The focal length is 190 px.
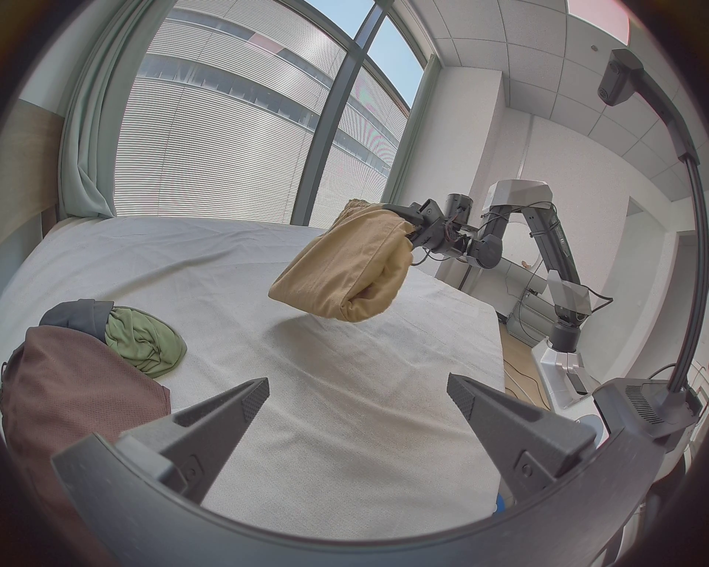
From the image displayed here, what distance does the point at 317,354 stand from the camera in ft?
1.08

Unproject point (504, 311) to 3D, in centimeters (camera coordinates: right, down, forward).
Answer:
(207.6, 38.6, 220.4)

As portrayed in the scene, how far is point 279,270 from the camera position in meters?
0.58

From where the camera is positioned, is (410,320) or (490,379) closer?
(490,379)

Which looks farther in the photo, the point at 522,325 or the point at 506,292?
the point at 506,292

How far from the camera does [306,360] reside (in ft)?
1.00

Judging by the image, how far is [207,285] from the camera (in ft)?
1.23

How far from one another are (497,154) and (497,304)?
2051 millimetres

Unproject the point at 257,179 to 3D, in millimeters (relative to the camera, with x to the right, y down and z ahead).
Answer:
(-647, -696, 1096)

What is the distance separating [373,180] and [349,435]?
2114 mm

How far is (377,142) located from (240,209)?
1.48m

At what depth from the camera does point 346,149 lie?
1.45 m

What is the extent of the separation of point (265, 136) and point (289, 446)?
4.885ft

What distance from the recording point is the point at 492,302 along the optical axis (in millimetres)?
2285

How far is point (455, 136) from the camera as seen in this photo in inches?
63.13

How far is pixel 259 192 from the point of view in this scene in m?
1.16

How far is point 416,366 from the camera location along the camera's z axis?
374mm

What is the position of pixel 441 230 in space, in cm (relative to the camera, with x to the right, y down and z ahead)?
(16.9, -10.3, 34.3)

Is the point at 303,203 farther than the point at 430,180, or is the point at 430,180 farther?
the point at 430,180

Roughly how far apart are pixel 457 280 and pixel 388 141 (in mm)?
1942

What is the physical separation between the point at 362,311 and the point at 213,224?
97.1 centimetres

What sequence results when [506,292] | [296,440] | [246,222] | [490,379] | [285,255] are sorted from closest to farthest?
1. [296,440]
2. [490,379]
3. [285,255]
4. [246,222]
5. [506,292]

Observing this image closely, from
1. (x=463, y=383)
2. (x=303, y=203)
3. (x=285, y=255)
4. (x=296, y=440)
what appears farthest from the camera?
(x=303, y=203)
